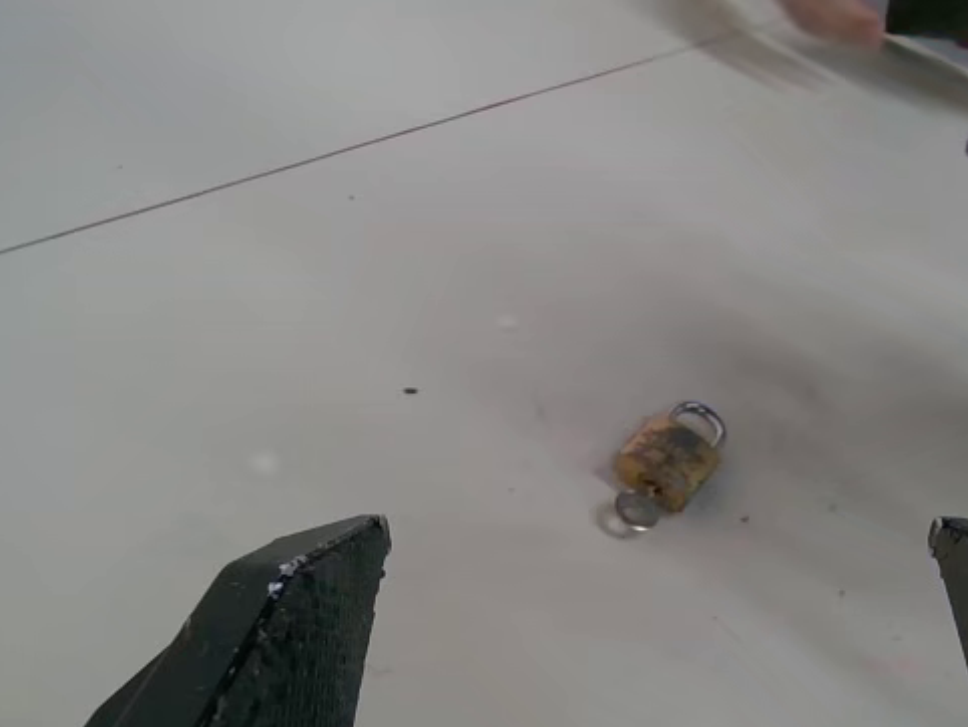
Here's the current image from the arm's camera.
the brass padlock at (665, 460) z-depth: 228 mm
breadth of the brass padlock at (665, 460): 25 mm
